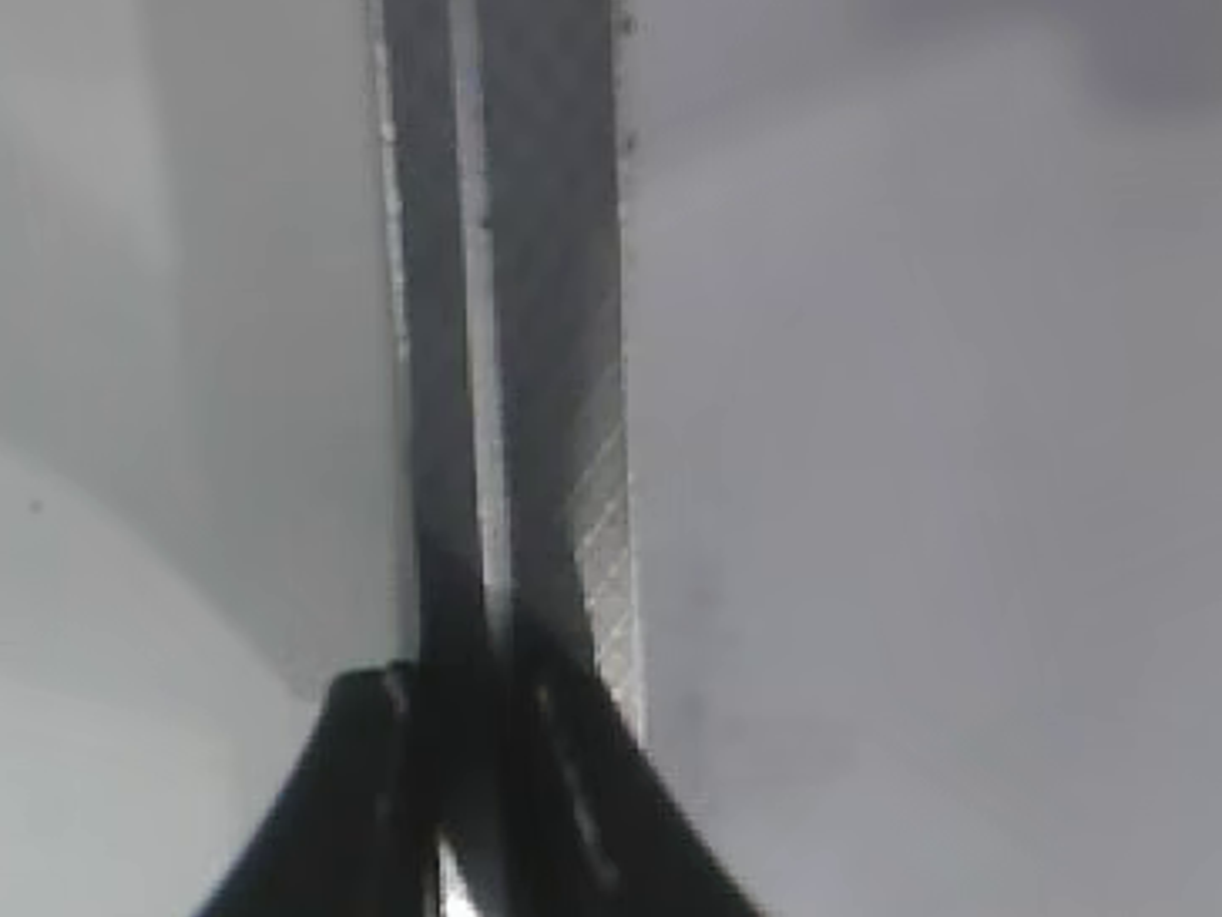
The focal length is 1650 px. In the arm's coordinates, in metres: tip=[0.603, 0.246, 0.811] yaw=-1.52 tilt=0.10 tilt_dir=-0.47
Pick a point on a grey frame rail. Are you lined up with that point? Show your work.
Grey frame rail: at (508, 115)
Spot straight below the gripper: (469, 782)
Offset right in the picture ≈ 0.002 m
Offset up in the picture ≈ 0.053 m
Picture right, in the arm's axes = (cos(yaw), sin(yaw)) = (cos(-1.52), sin(-1.52)) = (0.051, -0.999)
Picture up, in the arm's axes = (-sin(yaw), cos(yaw)) = (0.999, 0.051)
Move = offset right × picture right + offset up × picture up = 0.002 × (0.051, -0.999) + 0.053 × (0.999, 0.051) = (0.053, 0.001) m
New position = tip + move = (0.603, 0.246) + (0.053, 0.001) = (0.656, 0.247) m
Length of the move = √(0.053² + 0.001²) = 0.053 m
Lined up (within 0.02 m)? 0.053 ≥ 0.02, so no
